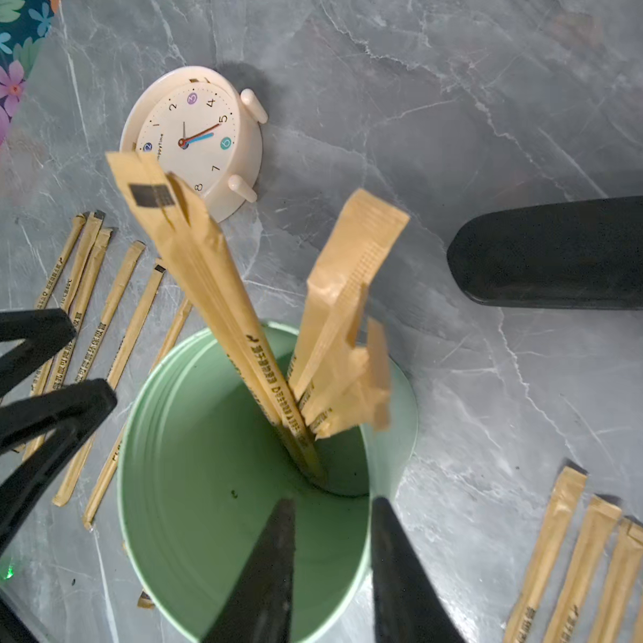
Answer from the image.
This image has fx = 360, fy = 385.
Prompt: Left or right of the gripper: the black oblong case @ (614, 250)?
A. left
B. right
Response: B. right

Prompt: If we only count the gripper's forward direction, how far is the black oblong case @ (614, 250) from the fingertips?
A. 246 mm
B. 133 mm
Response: B. 133 mm

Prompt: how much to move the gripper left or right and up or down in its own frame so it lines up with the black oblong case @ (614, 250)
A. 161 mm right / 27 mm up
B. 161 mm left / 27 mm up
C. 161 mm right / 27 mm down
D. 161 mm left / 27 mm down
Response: A. 161 mm right / 27 mm up

